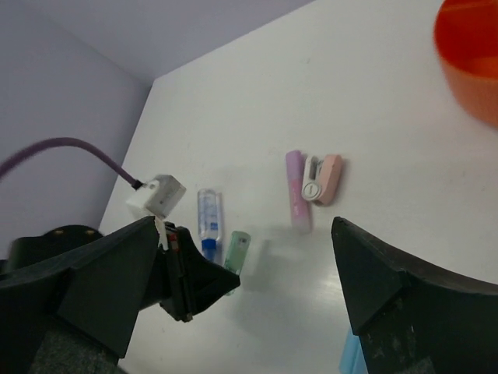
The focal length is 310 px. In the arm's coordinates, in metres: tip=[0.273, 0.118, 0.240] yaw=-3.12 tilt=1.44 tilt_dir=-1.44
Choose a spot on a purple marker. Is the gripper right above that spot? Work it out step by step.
Purple marker: at (296, 192)
Spot straight below the gripper: (396, 293)
Offset right in the picture ≈ -0.094 m
Offset up in the picture ≈ 0.136 m
Picture right, in the arm's axes = (cos(yaw), sin(yaw)) = (cos(-3.12), sin(-3.12)) = (-1.000, -0.022)
Picture up, in the arm's axes = (-sin(yaw), cos(yaw)) = (0.022, -1.000)
Move = offset right · picture right + offset up · picture up = -0.094 · (-1.000, -0.022) + 0.136 · (0.022, -1.000) = (0.097, -0.134) m
Target = tip + move = (0.273, 0.118) + (0.097, -0.134) = (0.370, -0.016) m
Length of the move = √(0.097² + (-0.134)²) = 0.165 m
Lined up (within 0.02 m)? 0.165 ≥ 0.02, so no
